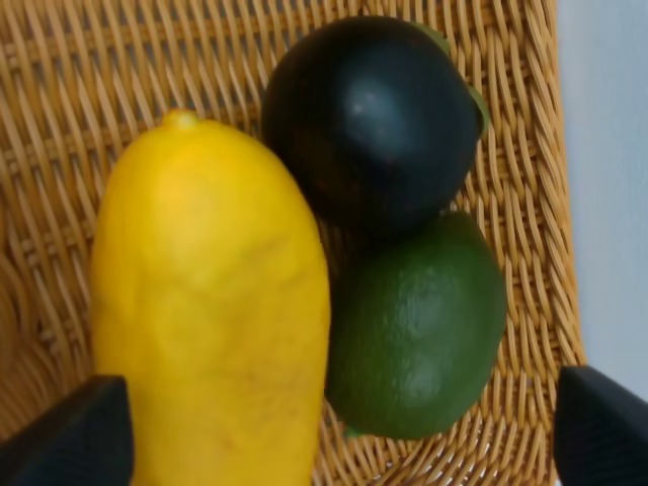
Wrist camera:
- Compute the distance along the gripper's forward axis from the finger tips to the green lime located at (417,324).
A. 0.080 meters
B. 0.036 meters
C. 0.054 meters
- C
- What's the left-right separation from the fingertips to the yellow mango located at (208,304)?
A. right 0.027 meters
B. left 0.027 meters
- B
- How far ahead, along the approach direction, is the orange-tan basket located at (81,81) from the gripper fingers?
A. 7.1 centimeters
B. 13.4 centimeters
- A
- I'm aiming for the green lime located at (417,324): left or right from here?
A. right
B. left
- A
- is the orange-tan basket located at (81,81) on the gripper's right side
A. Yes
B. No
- B
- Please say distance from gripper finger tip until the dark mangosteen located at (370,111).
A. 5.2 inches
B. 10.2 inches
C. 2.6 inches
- C
